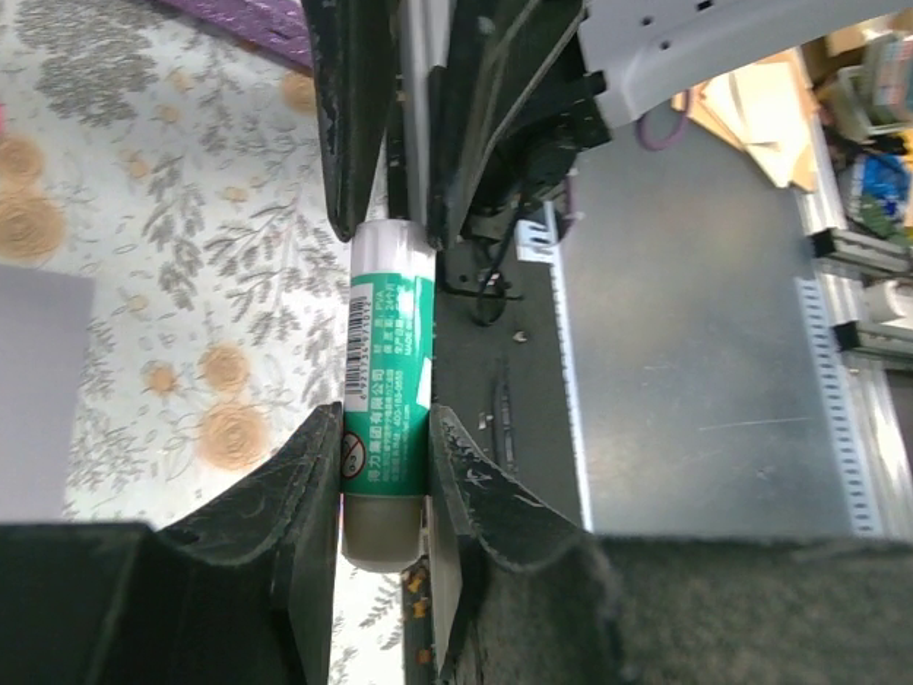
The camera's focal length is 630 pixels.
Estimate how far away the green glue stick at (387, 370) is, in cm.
13.5
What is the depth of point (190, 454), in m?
0.364
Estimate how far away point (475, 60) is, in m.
0.120
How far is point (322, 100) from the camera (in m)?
0.135
